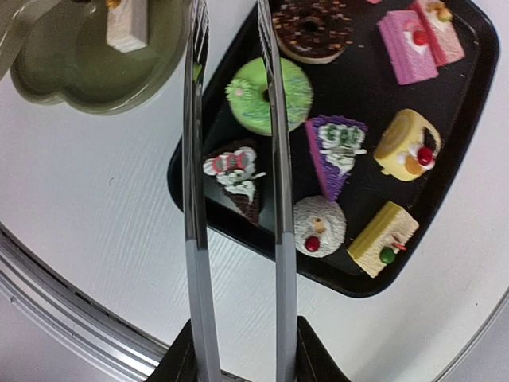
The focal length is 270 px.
Operator: Would the pink cake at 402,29 have to move leftward in the picture to reach its centre? Format: JSON
Robot: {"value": "yes"}
Operator: After a quarter turn clockwise of the image, which of the green doughnut or the pink cake lies closer to the right edge? Format: JSON
Robot: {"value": "the pink cake"}
Operator: Drawing a vertical line through the green doughnut, how many of the pink cake and the green doughnut lie strictly to its left in the picture: one or none? Format: JSON
Robot: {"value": "none"}
Operator: Relative to the black tray at 355,87, is steering to the left a move toward or away from it? Format: JSON
Robot: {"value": "away from"}
Operator: With y measured upward from the image's bottom edge, which of the pink cake or the green doughnut comes first when sorting by y descending? Format: JSON
Robot: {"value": "the pink cake"}
